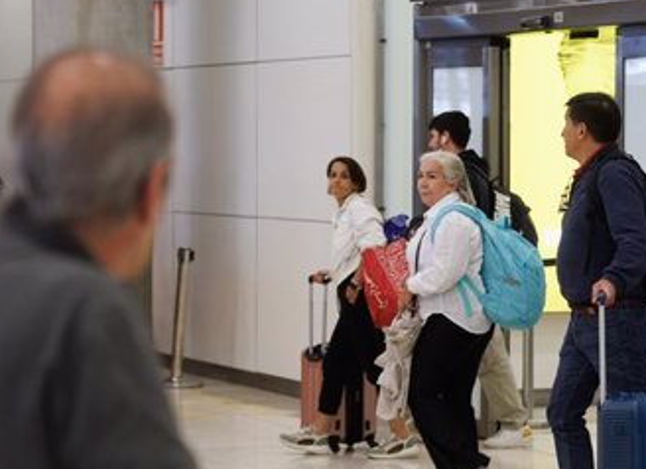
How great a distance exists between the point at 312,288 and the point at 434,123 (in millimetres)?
3022

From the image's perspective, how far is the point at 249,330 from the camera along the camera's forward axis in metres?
16.4

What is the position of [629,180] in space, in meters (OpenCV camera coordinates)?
(1.14, -0.20, 8.84)

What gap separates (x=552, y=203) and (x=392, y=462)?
312 cm

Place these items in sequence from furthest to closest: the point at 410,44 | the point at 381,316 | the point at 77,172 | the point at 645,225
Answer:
1. the point at 410,44
2. the point at 381,316
3. the point at 645,225
4. the point at 77,172

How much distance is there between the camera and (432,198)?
10279 mm

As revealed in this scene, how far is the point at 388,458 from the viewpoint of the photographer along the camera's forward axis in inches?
488

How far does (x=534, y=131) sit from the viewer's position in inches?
580

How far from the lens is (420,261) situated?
10141mm

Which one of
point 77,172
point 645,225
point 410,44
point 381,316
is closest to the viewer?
point 77,172

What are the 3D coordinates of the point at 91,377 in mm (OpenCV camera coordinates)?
(-220, 136, 2288)

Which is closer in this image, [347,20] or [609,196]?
[609,196]

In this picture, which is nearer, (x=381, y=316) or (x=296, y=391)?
(x=381, y=316)

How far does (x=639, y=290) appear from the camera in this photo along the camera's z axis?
8.84m

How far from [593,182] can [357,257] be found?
380 cm

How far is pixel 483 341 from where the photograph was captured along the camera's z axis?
33.4ft

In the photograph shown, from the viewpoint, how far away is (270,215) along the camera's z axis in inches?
633

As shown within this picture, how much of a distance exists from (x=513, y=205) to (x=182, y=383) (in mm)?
4642

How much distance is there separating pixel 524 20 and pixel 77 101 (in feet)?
34.4

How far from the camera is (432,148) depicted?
12.0 m

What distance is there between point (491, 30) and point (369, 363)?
80.3 inches

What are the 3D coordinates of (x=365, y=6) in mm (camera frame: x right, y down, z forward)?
(259, -1394, 14603)

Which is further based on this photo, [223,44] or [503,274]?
[223,44]
